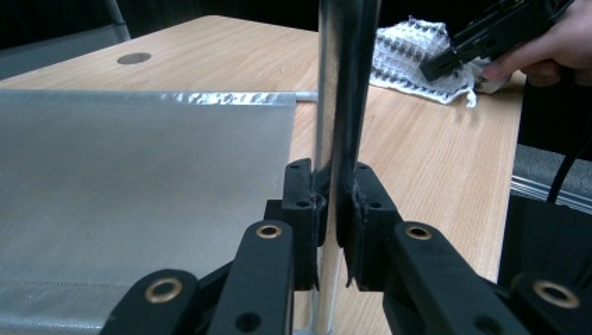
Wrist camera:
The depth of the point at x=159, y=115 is 334mm.
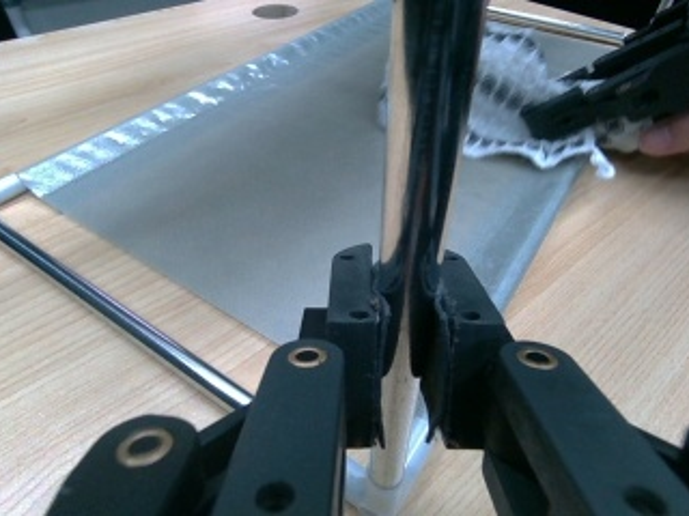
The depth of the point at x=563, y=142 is 289mm.
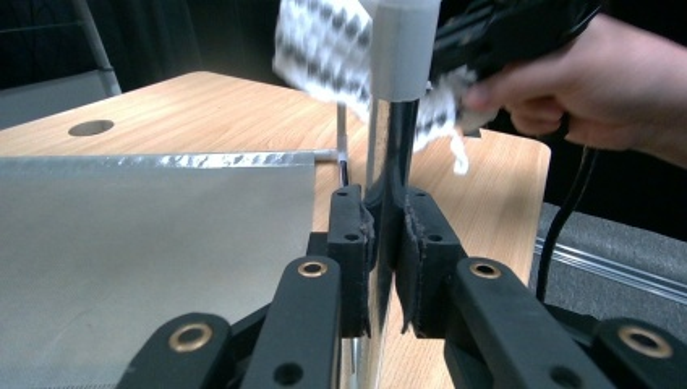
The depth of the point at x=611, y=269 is 1142mm.
